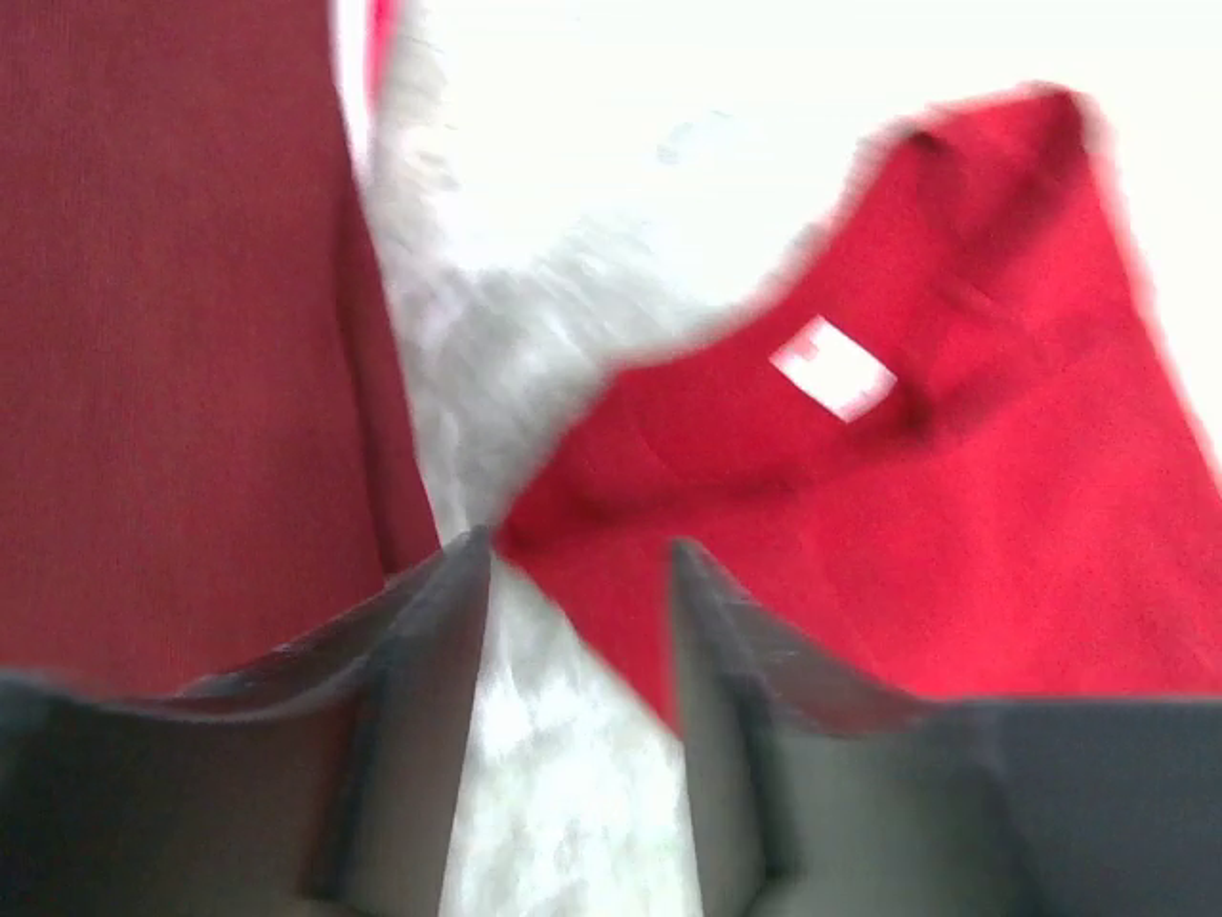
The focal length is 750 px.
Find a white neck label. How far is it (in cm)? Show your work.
Location: (821, 362)
Edges: (812, 398), (854, 341)
Apparent span = √((854 − 812)² + (398 − 341)²) = 71 px
Real span ≈ 2.6 cm
Distance from the camera = focal length × real span ÷ apparent span = 750 × 2.6 ÷ 71 = 27.5 cm
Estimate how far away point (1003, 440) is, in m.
0.29
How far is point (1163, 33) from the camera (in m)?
0.28
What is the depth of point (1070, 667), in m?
0.32
